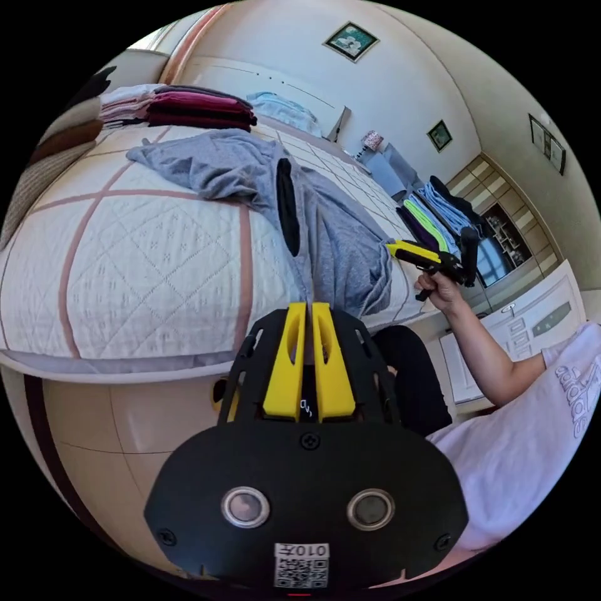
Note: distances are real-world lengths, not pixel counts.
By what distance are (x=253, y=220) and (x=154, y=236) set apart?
4.31 inches

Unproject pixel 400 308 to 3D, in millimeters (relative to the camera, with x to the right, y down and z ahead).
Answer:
(234, 7, 379)

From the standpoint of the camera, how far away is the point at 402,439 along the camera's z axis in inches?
1.70

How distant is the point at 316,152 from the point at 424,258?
75.6 centimetres

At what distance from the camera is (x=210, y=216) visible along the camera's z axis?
6.16 inches

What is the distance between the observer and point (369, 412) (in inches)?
2.29

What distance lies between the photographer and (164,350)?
0.441 ft

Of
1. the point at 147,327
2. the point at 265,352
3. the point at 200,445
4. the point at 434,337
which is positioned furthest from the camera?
the point at 434,337

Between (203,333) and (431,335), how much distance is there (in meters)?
2.50

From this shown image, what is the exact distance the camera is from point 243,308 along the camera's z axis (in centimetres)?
16.5

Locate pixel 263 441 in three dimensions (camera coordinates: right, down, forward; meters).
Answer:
(-0.013, 0.043, 0.046)

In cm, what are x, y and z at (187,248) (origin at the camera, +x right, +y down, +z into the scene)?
(-10.5, -5.3, 13.5)

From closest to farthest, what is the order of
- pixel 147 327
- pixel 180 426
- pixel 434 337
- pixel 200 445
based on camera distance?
pixel 200 445 < pixel 147 327 < pixel 180 426 < pixel 434 337

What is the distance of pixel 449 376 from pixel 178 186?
2751 mm

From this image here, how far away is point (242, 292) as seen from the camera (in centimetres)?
16.1

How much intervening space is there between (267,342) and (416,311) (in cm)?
51.9

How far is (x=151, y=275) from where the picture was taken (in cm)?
11.3

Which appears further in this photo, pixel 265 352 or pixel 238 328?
pixel 238 328

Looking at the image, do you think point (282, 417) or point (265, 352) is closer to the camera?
point (282, 417)

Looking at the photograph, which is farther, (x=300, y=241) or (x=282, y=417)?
(x=300, y=241)

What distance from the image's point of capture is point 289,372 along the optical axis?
7.5cm

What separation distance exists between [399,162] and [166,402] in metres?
3.37

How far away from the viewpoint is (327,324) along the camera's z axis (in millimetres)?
101
